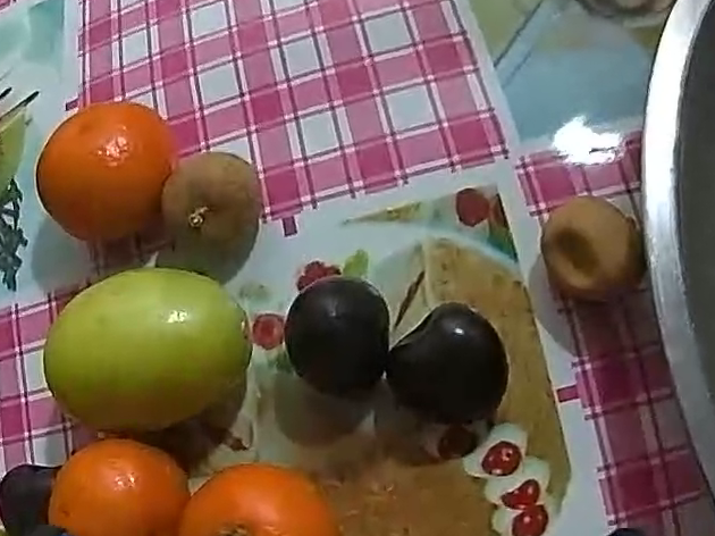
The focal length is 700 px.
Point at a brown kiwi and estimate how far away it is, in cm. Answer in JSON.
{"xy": [211, 200], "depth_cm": 16.6}
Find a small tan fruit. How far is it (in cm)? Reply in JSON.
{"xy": [586, 245], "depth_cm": 14.5}
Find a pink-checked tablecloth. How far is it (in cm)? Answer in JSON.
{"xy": [337, 43], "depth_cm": 19.1}
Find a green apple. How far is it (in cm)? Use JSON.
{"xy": [143, 348], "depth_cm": 15.1}
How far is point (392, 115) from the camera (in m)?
0.184
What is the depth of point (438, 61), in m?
0.184
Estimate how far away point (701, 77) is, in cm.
14.0
